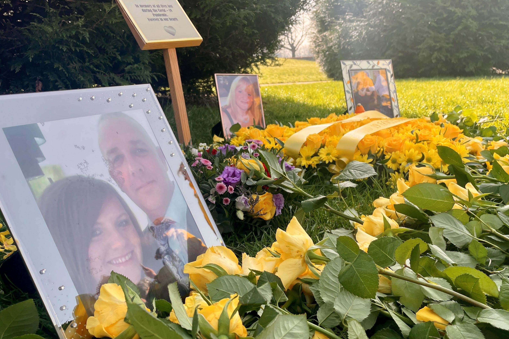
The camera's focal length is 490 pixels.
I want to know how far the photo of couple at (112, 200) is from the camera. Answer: 53.8 cm.
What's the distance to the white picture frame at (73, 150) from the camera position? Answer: 52.9 cm.
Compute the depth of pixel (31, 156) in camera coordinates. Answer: 48.7 cm.
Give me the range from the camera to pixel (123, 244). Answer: 52.0 cm.
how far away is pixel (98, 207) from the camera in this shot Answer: 52.0 cm.
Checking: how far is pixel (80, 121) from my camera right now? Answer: 55.2 cm.
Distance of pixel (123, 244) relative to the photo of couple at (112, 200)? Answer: 5.2 cm.
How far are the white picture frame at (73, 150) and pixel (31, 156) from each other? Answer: 5.0 cm.
